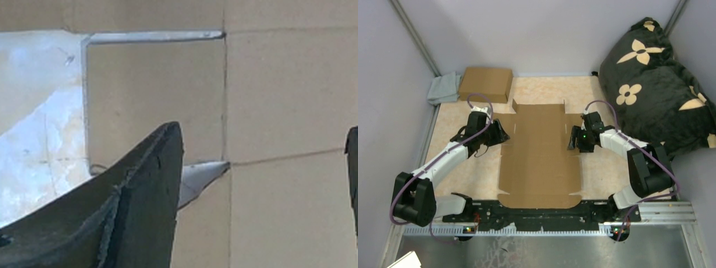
**From where this photo was taken, how far away is the surface at x=151, y=27? Answer in centimetres. Number only.**
22.0

**What's the range from the camera to the surface at x=293, y=80? Answer in centimetres. Number only.**
24.7

**distance from camera to the surface at x=168, y=92? Answer in centimetres. Number only.**
23.0

**The surface at x=168, y=92 from the surface at x=316, y=39, distance? Answer in centimetres. Number only.**
7.4

**What's the spatial distance between the surface at x=151, y=27 and the surface at x=29, y=140? Answer in centimetres. Number only.**
6.3

**So how far away from us is the surface at x=229, y=137 in this picture? Answer in centimetres. Number only.**
24.5

